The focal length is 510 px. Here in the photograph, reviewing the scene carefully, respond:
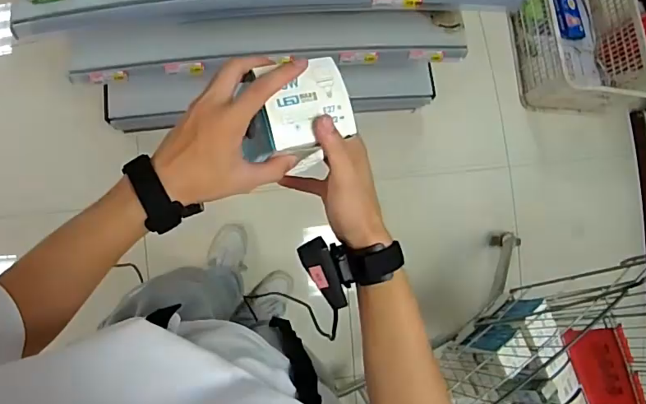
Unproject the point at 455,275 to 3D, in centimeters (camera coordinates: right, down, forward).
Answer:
(41.1, 22.4, 151.1)

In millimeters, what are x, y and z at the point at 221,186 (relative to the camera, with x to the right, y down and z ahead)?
(-83, -12, 409)

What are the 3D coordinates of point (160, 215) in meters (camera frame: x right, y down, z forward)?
(-0.132, 0.011, 0.398)

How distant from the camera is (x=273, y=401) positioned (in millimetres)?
417

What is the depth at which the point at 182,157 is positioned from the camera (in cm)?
39.8

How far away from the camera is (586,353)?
0.941 meters

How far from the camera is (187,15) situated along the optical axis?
2.890 feet

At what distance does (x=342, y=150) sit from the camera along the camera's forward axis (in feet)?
1.412

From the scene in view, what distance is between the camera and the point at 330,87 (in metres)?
0.439

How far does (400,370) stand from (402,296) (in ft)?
0.235

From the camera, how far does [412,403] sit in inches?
17.87

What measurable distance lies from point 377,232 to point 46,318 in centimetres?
30.9

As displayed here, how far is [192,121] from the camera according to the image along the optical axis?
1.300 feet

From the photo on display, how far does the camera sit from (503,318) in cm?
105.0
